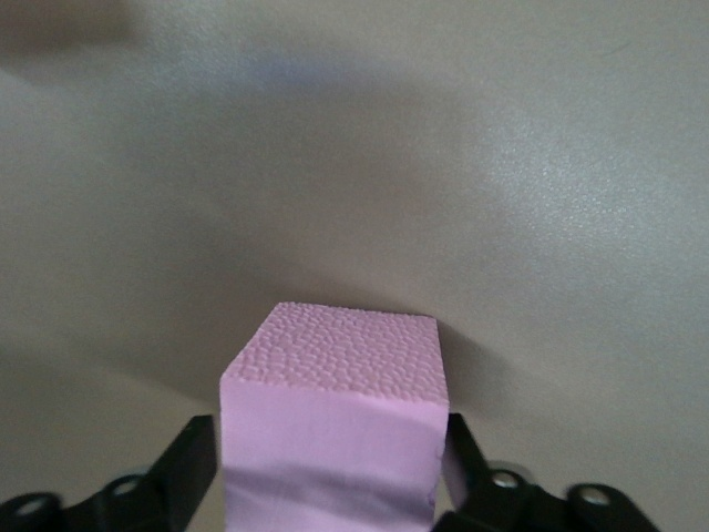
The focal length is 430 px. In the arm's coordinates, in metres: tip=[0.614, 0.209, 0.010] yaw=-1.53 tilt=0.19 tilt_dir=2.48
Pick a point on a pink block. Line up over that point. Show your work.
Pink block: pixel (336, 398)
Spot straight below the gripper: (329, 423)
Gap right in the image: about 0.012 m
Gap up in the image: about 0.041 m
Image right, in the arm's axes = (cos(yaw), sin(yaw)) = (cos(-1.53), sin(-1.53)) = (0.041, -0.999)
Image up, in the arm's axes = (-sin(yaw), cos(yaw)) = (0.999, 0.041)
Move = gap right * image right + gap up * image up = 0.012 * (0.041, -0.999) + 0.041 * (0.999, 0.041) = (0.041, -0.010) m
New position = tip + move = (0.614, 0.209) + (0.041, -0.010) = (0.655, 0.199) m
Length of the move = sqrt(0.041^2 + (-0.010)^2) = 0.042 m
Lined up to begin with (within 0.02 m)? 0.042 >= 0.02, so no
